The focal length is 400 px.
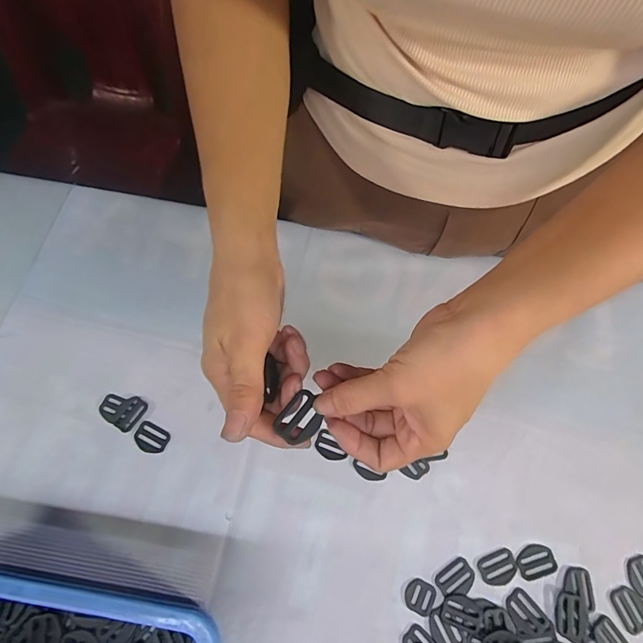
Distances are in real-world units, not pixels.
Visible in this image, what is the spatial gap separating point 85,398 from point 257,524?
0.672ft

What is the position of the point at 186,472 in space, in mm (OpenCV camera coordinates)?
(-124, 139, 369)

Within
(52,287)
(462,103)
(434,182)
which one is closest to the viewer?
(462,103)

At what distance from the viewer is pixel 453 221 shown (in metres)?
0.334

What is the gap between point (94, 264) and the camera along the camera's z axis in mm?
440

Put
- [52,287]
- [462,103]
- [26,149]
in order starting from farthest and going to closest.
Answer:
1. [26,149]
2. [52,287]
3. [462,103]

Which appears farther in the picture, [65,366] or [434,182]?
[65,366]

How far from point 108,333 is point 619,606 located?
1.729ft

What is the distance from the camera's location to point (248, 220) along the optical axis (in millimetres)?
243

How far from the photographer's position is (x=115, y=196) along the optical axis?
0.464 metres

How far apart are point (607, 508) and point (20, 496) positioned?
0.527 metres

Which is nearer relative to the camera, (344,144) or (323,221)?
(344,144)

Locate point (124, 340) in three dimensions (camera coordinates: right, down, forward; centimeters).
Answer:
(-20.4, 2.0, 41.7)

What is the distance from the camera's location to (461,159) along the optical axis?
0.289m

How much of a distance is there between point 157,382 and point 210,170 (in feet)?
0.764

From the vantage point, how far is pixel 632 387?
0.403 metres

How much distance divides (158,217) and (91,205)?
0.082 meters

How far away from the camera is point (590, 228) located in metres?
0.217

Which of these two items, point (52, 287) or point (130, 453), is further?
point (52, 287)

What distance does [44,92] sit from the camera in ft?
2.655

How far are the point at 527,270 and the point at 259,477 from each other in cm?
28.3

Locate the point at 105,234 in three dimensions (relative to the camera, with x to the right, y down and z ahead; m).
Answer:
(-0.242, -0.098, 0.451)

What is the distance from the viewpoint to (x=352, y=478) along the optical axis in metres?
0.369
